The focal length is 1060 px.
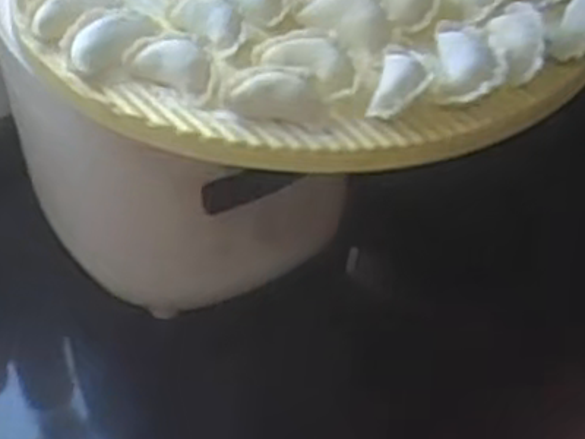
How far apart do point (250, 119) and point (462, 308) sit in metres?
0.281

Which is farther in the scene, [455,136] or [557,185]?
[557,185]

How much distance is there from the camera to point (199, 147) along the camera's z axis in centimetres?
56.9

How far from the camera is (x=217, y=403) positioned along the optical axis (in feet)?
2.565

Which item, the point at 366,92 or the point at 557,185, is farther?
the point at 557,185

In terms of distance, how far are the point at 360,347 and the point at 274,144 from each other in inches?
10.39

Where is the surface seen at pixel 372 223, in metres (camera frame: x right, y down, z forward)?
(0.055, 0.002, 0.733)

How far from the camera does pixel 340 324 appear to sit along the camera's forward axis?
769 mm

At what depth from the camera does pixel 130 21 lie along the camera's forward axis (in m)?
0.607

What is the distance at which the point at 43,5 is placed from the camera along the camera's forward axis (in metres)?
0.617

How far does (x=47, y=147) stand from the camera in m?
0.688

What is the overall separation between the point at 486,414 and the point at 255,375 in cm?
17.7

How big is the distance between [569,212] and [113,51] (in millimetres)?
347

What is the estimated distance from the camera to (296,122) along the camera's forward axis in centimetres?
56.3

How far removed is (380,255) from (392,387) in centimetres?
10.9

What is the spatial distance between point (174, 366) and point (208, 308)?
0.057 meters

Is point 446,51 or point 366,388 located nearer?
point 446,51

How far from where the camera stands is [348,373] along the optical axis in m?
0.785

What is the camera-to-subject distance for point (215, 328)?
75.5cm

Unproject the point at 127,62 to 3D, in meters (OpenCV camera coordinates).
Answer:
(-0.094, -0.089, 0.596)

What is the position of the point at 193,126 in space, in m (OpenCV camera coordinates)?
(-0.053, -0.050, 0.568)
